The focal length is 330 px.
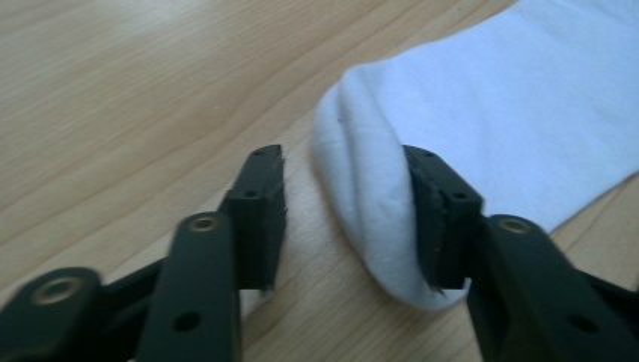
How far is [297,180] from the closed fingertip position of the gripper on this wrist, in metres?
0.019

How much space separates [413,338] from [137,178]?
0.350ft

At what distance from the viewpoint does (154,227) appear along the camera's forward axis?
0.109m

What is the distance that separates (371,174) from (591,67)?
0.437 feet

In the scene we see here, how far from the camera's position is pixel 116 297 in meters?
0.064

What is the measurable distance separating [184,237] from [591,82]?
0.176 m

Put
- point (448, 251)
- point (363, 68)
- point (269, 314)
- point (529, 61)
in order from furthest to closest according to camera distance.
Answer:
point (529, 61) → point (363, 68) → point (269, 314) → point (448, 251)

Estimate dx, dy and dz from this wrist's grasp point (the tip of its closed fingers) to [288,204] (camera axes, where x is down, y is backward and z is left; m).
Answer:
(0.006, -0.003, 0.021)

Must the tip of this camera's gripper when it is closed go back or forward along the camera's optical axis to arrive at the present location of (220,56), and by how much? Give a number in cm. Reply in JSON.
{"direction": "forward", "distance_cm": 2.7}

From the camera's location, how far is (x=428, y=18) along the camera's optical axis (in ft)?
0.502

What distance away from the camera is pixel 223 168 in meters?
0.119

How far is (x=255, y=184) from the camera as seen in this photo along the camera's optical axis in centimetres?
8.0

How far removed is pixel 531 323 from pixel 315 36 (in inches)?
5.22

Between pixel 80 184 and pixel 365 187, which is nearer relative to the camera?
pixel 365 187

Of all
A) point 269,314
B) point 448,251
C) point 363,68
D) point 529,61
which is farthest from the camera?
point 529,61

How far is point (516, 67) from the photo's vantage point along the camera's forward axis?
5.69 inches

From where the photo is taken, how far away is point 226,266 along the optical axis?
0.061 meters

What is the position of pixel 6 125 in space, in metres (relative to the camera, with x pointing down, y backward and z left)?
(-0.021, -0.120, 0.116)

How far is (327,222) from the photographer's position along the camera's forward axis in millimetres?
113

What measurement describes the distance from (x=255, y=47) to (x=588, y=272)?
152mm

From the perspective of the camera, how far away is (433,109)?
0.133m

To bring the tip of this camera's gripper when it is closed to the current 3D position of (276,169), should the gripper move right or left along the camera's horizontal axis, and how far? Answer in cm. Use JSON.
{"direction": "left", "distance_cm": 2.2}

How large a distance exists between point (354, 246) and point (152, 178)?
0.075m

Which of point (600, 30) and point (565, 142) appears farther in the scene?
point (600, 30)

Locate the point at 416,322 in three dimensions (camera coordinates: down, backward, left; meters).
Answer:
(0.044, -0.102, -0.030)

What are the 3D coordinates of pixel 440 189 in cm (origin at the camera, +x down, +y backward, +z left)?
(0.2, -7.8, -2.9)

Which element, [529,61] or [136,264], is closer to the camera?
[136,264]
